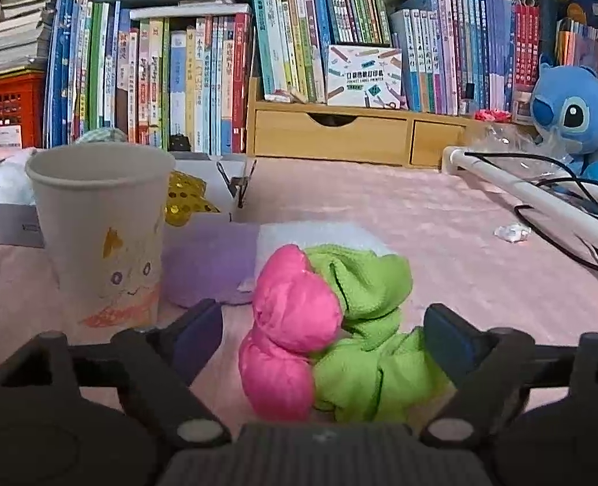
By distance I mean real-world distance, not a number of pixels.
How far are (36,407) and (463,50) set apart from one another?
0.726 m

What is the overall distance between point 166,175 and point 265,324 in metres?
0.086

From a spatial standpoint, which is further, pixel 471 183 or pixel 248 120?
pixel 248 120

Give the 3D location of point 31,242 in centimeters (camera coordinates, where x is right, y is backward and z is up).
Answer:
(-20.3, -28.2, -0.4)

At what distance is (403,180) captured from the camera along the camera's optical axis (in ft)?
1.798

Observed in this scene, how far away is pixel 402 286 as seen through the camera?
0.137m

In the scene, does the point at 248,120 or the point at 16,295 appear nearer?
the point at 16,295

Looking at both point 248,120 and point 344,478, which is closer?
point 344,478

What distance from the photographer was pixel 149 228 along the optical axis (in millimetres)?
186

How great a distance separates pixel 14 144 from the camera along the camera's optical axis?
0.610 m

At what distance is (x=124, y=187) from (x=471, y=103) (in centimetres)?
60.9

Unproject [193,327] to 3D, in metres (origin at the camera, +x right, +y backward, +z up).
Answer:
(-0.028, -0.111, -0.023)

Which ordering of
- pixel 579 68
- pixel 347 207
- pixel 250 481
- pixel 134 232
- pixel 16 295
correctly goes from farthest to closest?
pixel 579 68, pixel 347 207, pixel 16 295, pixel 134 232, pixel 250 481

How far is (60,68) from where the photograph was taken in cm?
59.4

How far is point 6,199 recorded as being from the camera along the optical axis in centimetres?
32.8

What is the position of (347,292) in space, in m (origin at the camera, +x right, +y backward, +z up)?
(0.015, -0.133, -0.015)

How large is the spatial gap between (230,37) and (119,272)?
0.553 meters

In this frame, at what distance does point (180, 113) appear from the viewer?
0.675 meters

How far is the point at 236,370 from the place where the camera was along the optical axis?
0.623ft

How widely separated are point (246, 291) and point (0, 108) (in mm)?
656

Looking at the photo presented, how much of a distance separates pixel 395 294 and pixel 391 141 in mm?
537

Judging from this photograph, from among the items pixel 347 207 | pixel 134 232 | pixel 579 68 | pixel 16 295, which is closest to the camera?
pixel 134 232

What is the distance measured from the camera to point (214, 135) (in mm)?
680
